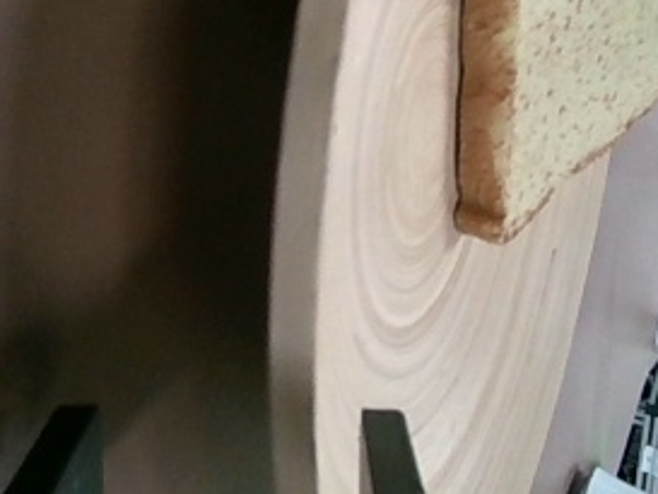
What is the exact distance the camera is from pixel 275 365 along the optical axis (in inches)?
5.73

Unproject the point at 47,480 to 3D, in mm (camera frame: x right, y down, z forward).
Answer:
(-41, 33, 137)

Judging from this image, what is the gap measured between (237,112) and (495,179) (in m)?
0.122

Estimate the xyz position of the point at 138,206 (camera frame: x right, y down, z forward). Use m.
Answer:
(-0.036, -0.008, 0.175)

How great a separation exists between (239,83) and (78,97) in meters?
0.053

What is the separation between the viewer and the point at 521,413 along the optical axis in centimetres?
36.1

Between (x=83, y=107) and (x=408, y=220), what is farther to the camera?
(x=408, y=220)

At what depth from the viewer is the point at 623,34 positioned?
0.345m

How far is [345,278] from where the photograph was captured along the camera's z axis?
0.226m

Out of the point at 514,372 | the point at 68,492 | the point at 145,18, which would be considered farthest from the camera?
the point at 514,372

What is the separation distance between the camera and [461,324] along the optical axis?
328 millimetres

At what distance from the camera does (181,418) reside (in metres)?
0.205

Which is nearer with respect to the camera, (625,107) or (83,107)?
(83,107)

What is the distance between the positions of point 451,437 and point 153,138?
0.178m

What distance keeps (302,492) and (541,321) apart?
0.795 ft

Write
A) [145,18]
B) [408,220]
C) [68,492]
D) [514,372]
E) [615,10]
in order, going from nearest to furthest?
[68,492] < [145,18] < [408,220] < [615,10] < [514,372]

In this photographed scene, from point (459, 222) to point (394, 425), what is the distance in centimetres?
16.7

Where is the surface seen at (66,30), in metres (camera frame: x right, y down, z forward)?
(-0.043, -0.035, 0.147)

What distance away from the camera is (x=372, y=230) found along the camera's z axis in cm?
24.6

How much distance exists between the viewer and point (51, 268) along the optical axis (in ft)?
0.512

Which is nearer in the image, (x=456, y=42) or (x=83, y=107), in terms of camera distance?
(x=83, y=107)

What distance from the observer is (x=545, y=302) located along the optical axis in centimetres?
38.1
